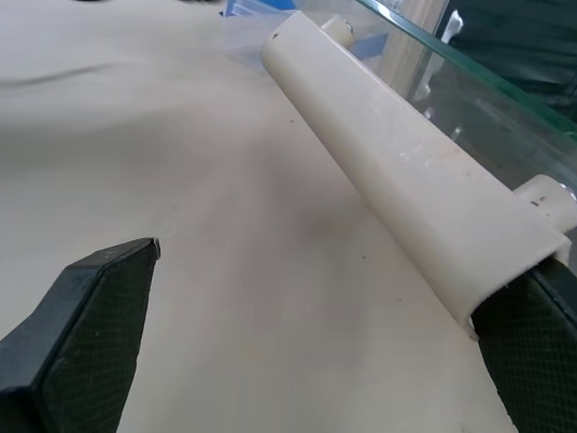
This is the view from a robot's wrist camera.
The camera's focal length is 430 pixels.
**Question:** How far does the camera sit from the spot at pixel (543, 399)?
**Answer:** 2.6 in from the camera.

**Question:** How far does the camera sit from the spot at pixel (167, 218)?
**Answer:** 8.5 in from the camera.

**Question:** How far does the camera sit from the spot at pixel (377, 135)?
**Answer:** 3.7 in from the camera.

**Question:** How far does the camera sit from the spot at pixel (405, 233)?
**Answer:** 3.4 in from the camera.

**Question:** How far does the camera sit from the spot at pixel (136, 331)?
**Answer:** 3.3 in from the camera.

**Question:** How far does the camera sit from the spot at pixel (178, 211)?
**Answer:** 8.8 in from the camera.

